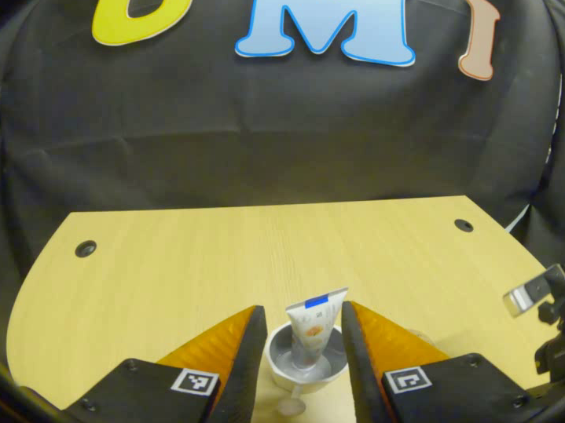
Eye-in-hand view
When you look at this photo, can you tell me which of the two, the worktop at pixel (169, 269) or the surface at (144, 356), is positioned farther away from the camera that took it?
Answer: The worktop at pixel (169, 269).
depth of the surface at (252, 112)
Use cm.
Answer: ~50.4 cm.
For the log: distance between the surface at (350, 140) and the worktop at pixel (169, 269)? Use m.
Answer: ~0.496 m.
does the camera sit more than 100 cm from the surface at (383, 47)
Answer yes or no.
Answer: No.
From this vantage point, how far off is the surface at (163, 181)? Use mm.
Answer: ~585 mm.
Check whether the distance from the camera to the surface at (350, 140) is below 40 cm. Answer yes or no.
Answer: No.
